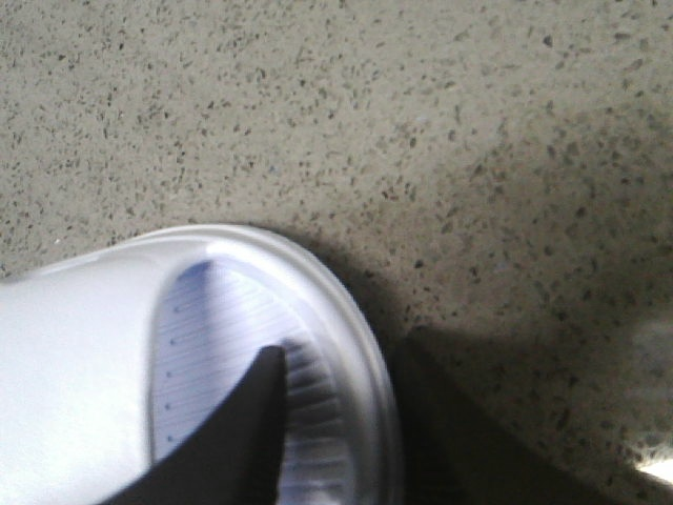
(1) What distance separates the spot at (x=228, y=295) from the camera?
Solution: About 0.13 m.
(2) What's the straight distance from the spot at (x=231, y=222) over to the spot at (x=631, y=122)?
Solution: About 0.11 m apart.
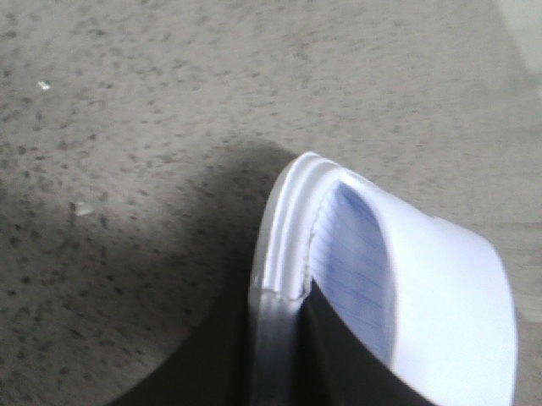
(3) What distance separates the spot at (x=48, y=231) from the camera?
Solution: About 0.12 m.
(4) What's the straight distance from the spot at (x=52, y=87) over to the spot at (x=233, y=32)?
Solution: About 0.08 m apart.
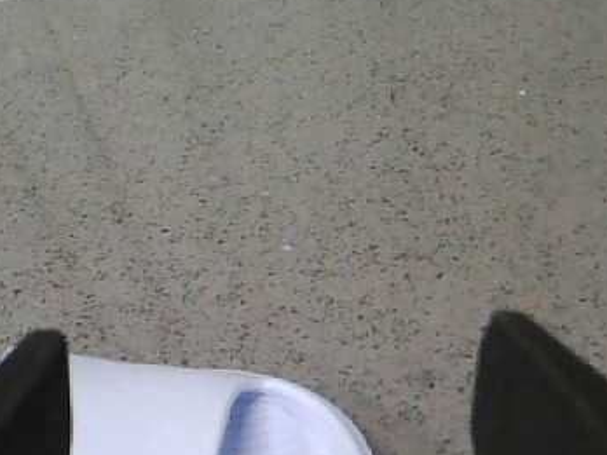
(5) What distance separates the spot at (x=102, y=230) from the camera?
Solution: About 0.42 m.
(6) What's the straight distance from the spot at (x=152, y=323) over to the spot at (x=253, y=426)?
Solution: About 0.09 m apart.
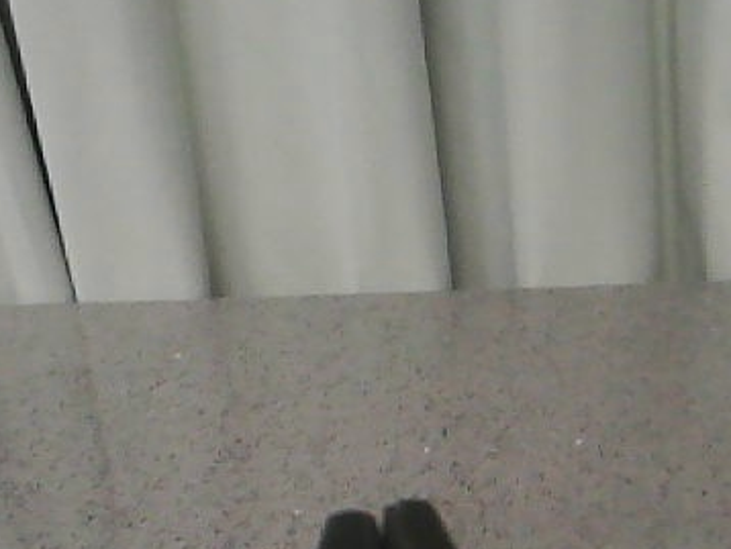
(7) What distance separates the spot at (x=76, y=331) from the camera?
Solution: About 0.66 m.
(8) What's the straight distance from the spot at (x=617, y=350) over to the spot at (x=76, y=331)?
Solution: About 0.34 m apart.
